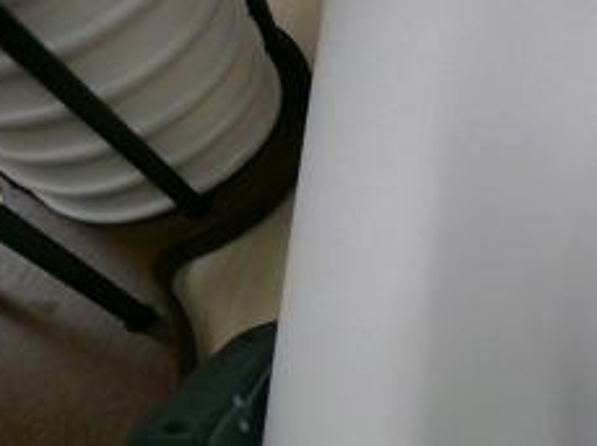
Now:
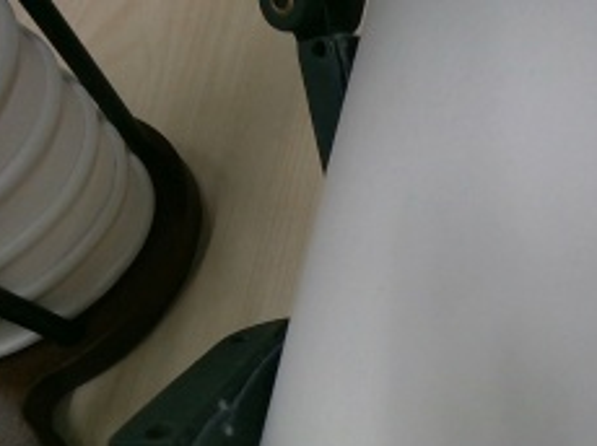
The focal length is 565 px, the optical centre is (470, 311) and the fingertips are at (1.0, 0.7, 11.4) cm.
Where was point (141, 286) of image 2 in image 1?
[263, 174]
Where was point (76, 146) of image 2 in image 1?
[229, 31]
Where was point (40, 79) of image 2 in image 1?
out of view
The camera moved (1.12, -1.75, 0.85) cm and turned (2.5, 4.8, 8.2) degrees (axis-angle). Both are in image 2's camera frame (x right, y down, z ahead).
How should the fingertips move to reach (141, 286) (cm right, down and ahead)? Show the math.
Same point in image 1: (263, 174)
Lens distortion: small
With the camera's turn undone = (263, 174) rotated by (-2.5, -4.8, -8.2) degrees = (193, 230)
Parallax in y = 230 − 286 = -56 px
Pixels from centre = 230 − 311 = -81 px
Depth = (focal length × move down − pixels from centre × move ahead) / parallax = (565 × (-1.75) − (-81) × 0.85) / (-56) = (-988.75 − (-68.85)) / (-56) = -919.9 / (-56) = 16.4 cm
Right of the camera = (x − centre x) × depth / focal length = (141 − 470) × 16.4 / 565 = -9.5 cm
Down from the camera = (y − centre y) × depth / focal length = (286 − 311) × 16.4 / 565 = -0.7 cm
From the fingertips = (right, down, depth) − fingertips = (-9.5, -0.7, 16.4) − (1.0, 0.7, 11.4) = (-10.5, -1.4, 5.0) cm
Between the fingers? no
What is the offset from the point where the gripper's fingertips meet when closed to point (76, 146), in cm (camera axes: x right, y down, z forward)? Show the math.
Same point in image 1: (229, 31)
Lens distortion: small
With the camera's turn undone = (229, 31) rotated by (-2.5, -4.8, -8.2) degrees = (139, 91)
Parallax in x = 139 − 76 = 63 px
Pixels from centre = 139 − 470 = -331 px
Depth = (focal length × move right − pixels from centre × move ahead) / parallax = (565 × 1.12 − (-331) × 0.85) / 63 = (632.8 − (-281.35)) / 63 = 914.15 / 63 = 14.5 cm
Right of the camera = (x − centre x) × depth / focal length = (76 − 470) × 14.5 / 565 = -10.1 cm
Down from the camera = (y − centre y) × depth / focal length = (146 − 311) × 14.5 / 565 = -4.2 cm
From the fingertips = (right, down, depth) − fingertips = (-10.1, -4.2, 14.5) − (1.0, 0.7, 11.4) = (-11.1, -4.9, 3.1) cm
Between the fingers? no
